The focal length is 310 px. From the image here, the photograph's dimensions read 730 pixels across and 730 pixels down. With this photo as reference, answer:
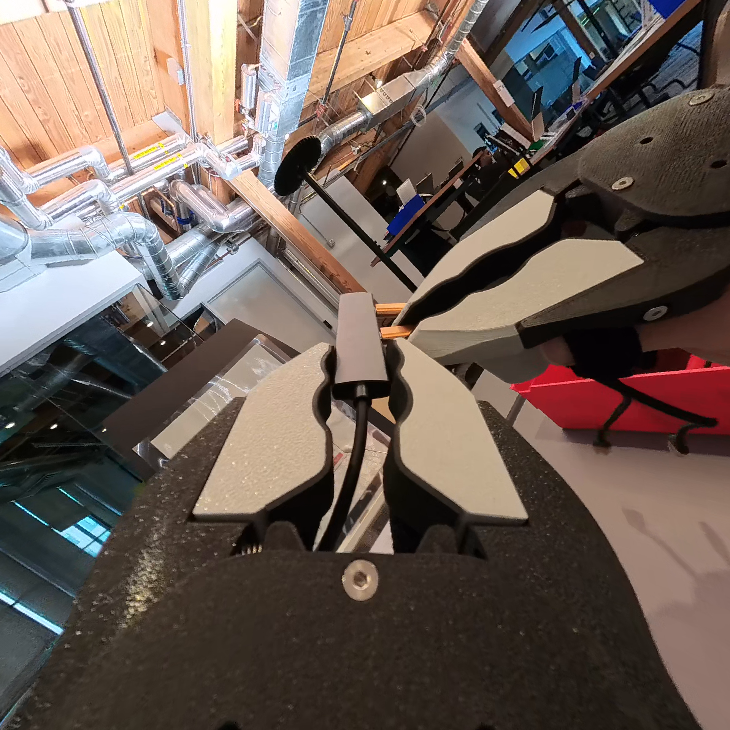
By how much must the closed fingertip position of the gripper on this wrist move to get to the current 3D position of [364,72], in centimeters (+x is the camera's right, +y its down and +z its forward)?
(-1.2, -387.2, 391.8)

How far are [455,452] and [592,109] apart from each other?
617.8cm

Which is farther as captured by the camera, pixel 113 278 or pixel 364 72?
pixel 364 72

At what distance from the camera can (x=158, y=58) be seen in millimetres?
2368

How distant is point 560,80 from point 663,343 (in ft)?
23.991

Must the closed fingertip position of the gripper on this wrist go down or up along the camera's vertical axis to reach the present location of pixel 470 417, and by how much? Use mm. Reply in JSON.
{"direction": "down", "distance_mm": 23}

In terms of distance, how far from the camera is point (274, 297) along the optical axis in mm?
4271

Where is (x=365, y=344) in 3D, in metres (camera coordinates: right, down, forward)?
(0.000, -0.009, 0.131)

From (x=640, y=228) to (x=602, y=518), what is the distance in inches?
14.14

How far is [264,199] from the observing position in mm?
2995

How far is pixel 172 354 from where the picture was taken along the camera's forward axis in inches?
183.01

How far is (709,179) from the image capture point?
0.306ft

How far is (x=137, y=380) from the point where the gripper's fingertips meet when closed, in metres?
6.118

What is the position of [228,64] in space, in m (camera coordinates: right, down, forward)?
(-0.989, -2.177, 2.215)

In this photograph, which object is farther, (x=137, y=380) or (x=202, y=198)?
(x=137, y=380)

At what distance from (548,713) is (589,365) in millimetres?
113

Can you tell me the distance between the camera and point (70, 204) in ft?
6.652

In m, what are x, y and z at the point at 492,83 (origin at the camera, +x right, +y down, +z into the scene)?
(2.059, -4.563, 4.957)

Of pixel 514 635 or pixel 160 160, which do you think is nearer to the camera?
pixel 514 635

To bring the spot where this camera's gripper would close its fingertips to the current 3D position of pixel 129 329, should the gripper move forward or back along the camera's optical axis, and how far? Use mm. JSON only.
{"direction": "forward", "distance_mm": 3904}

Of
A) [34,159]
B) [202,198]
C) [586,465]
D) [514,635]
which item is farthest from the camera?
[202,198]

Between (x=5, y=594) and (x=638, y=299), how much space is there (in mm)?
6156

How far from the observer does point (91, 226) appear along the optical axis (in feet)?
7.140

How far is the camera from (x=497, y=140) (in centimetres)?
262.0

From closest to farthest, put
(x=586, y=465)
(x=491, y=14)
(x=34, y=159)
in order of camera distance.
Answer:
1. (x=586, y=465)
2. (x=34, y=159)
3. (x=491, y=14)

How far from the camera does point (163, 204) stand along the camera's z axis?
317.0cm

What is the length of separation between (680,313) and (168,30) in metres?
3.430
